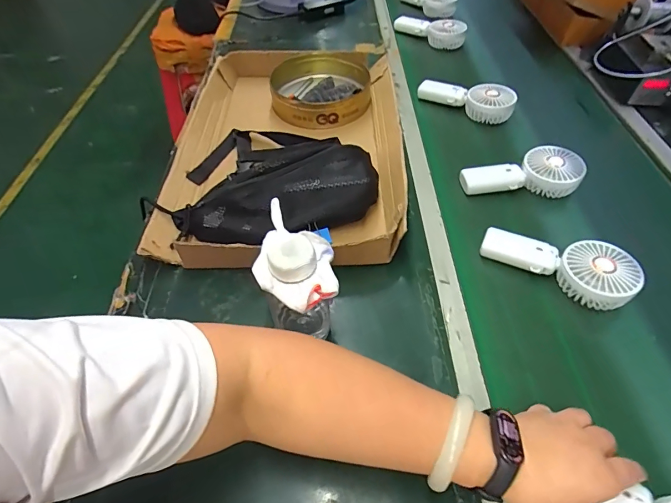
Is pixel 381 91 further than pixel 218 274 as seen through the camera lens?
Yes

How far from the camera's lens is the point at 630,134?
722mm

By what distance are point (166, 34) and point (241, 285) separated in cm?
113.8

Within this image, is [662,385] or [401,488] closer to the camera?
[401,488]

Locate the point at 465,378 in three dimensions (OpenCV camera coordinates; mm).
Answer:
(141, 138, 422)

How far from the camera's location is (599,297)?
46.6 cm

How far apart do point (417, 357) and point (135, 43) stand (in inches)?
95.96

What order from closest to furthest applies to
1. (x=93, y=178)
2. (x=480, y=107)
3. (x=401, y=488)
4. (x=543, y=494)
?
(x=543, y=494) < (x=401, y=488) < (x=480, y=107) < (x=93, y=178)

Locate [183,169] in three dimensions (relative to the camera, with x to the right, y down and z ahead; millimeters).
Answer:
(-235, -127, 600)

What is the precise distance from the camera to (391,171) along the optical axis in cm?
61.1

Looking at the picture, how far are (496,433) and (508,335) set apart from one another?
23.1cm

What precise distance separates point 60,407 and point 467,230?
53.4cm

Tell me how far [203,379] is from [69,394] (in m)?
0.076

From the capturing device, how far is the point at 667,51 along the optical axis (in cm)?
73.3

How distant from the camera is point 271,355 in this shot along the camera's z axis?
289 millimetres

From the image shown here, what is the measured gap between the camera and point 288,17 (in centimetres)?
98.9

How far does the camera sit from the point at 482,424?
0.299 m

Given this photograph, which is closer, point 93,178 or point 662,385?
point 662,385

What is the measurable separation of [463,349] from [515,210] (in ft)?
0.908

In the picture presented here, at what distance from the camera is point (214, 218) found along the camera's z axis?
0.517 m

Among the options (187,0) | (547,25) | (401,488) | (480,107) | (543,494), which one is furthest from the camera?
(187,0)

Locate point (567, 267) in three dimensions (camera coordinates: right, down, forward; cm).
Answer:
(29.3, 2.1, 49.2)

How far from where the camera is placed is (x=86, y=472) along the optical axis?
213mm
